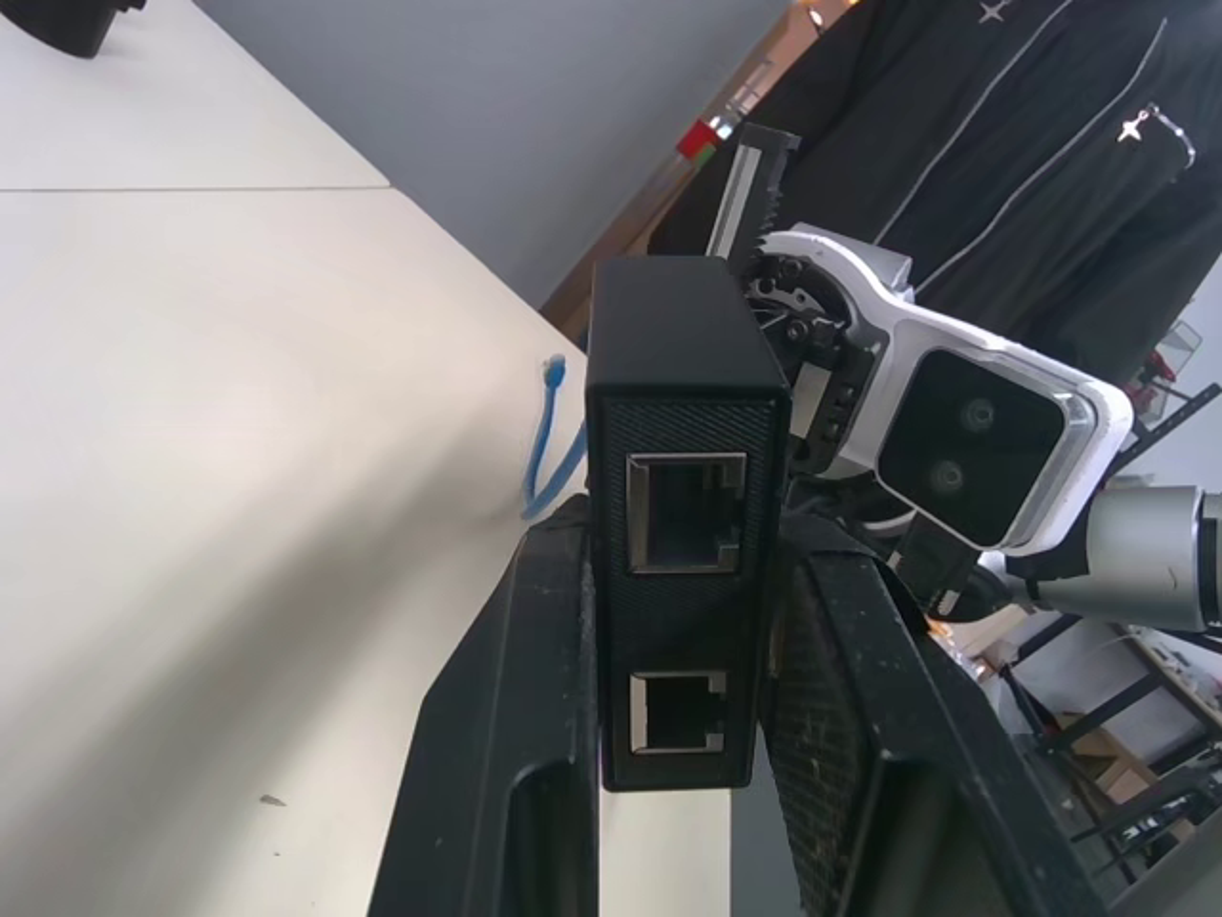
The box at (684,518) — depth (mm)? 80 mm
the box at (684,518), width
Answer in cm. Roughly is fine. 2 cm
